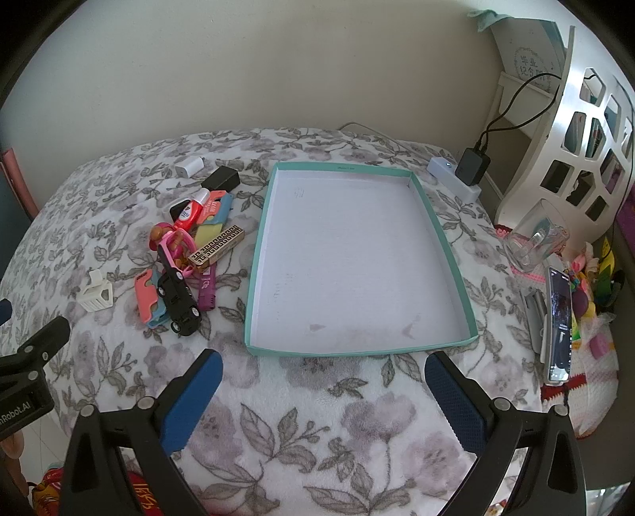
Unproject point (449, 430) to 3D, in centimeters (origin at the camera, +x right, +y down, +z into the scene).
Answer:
(12.5, 14.8, 18.3)

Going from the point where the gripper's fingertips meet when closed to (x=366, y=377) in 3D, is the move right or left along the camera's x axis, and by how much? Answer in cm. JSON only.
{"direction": "right", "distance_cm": 4.0}

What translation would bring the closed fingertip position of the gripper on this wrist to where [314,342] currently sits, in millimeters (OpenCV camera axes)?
(-9, 24, 101)

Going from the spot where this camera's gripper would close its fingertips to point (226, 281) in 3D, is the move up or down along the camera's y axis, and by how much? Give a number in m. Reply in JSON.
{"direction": "up", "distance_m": 0.035}

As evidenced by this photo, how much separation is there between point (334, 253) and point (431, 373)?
0.688 ft

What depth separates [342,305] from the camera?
9.96 inches

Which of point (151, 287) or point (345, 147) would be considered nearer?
point (151, 287)

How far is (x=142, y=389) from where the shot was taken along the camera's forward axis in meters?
0.18

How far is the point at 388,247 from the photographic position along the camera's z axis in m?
0.30

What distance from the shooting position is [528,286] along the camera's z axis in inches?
11.57

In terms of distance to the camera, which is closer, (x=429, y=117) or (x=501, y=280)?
(x=501, y=280)

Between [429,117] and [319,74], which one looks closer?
[319,74]

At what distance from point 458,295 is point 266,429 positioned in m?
0.24

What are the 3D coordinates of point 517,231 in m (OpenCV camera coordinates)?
(0.351, -0.087, 0.329)

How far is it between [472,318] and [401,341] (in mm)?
83

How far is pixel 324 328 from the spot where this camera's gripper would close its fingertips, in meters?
0.11

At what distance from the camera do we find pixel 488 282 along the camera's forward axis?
0.28 m

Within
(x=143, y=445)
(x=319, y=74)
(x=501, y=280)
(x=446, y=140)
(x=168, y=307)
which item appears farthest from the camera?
(x=446, y=140)

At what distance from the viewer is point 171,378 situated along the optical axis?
0.20 meters

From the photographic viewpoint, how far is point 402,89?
0.42 meters

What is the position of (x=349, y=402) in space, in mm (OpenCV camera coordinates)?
(25, 111, 201)

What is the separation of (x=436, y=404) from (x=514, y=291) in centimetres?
21.6

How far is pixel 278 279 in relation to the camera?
26.6 cm

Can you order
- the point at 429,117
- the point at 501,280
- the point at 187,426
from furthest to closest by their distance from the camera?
the point at 429,117, the point at 501,280, the point at 187,426

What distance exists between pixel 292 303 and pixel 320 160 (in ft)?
0.96

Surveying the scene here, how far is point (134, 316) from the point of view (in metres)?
0.23

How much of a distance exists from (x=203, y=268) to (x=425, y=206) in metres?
0.31
